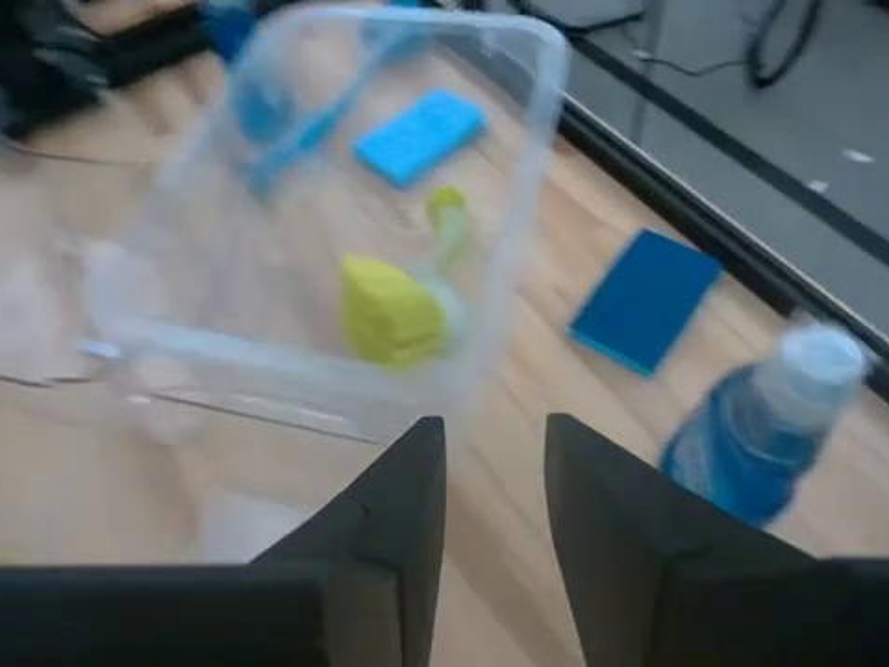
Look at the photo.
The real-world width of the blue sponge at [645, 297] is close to 62 millimetres.
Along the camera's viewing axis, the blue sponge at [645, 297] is 408 millimetres out.
